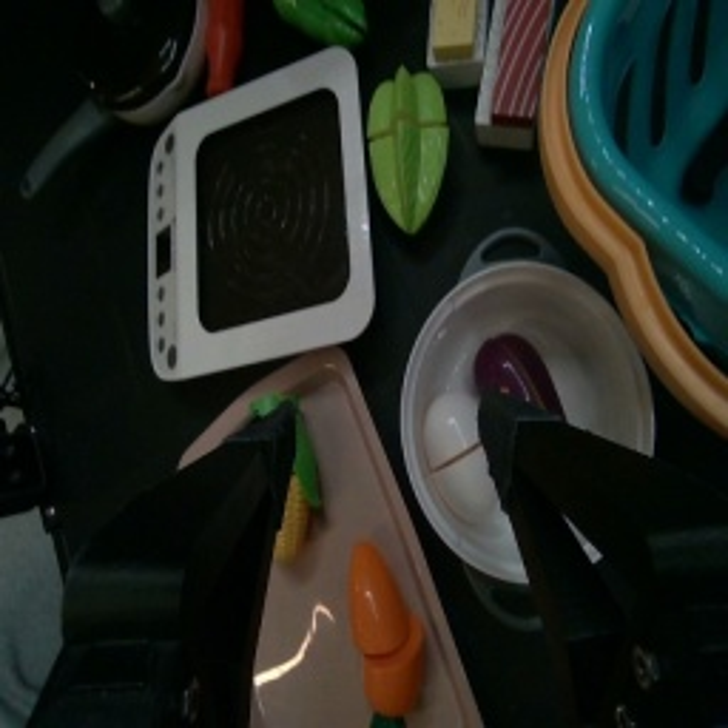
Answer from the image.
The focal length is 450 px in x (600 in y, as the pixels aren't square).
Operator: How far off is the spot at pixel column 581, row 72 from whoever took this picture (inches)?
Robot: 5.9 in
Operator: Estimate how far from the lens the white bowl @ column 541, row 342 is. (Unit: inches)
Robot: 9.8 in
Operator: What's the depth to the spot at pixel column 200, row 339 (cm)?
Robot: 29.7 cm
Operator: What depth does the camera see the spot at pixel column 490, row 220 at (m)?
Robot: 0.272 m
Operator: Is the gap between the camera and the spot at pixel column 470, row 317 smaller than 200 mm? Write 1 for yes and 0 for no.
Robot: 0
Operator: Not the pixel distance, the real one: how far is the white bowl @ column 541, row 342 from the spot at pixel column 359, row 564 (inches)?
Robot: 5.4 in
